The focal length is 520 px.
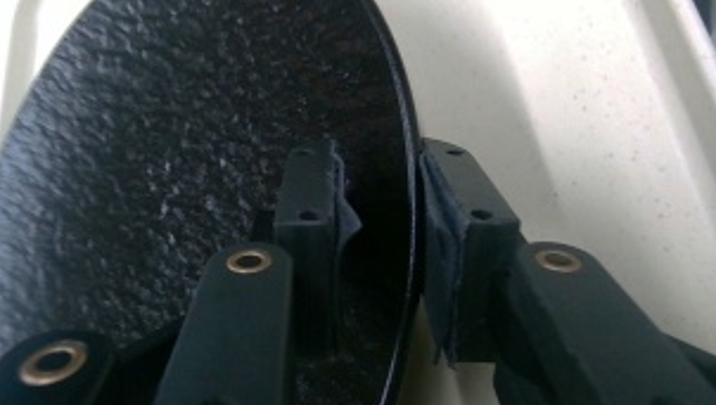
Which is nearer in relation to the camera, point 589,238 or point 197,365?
point 197,365

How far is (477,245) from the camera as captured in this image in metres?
0.079

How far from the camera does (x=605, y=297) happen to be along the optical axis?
2.66 inches

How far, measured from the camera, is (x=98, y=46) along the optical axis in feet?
0.595

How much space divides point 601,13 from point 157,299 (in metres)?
0.133

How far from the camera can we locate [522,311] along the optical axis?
2.81 inches

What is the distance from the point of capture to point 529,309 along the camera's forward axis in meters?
0.069

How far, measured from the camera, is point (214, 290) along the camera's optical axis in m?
0.070

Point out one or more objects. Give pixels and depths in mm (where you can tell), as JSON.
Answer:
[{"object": "tray", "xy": [577, 98], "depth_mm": 112}, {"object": "plate", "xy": [197, 157]}]

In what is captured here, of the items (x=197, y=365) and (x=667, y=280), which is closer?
(x=197, y=365)

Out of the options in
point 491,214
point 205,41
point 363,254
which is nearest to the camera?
point 491,214

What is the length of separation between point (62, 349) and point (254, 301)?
24 mm

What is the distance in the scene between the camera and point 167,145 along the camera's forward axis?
0.158 meters

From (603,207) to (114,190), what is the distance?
14.2 centimetres

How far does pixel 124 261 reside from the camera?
6.13 inches

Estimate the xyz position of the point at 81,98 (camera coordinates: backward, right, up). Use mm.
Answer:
(-181, -99, 37)

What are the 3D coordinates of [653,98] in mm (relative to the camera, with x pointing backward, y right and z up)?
(-105, 59, 21)
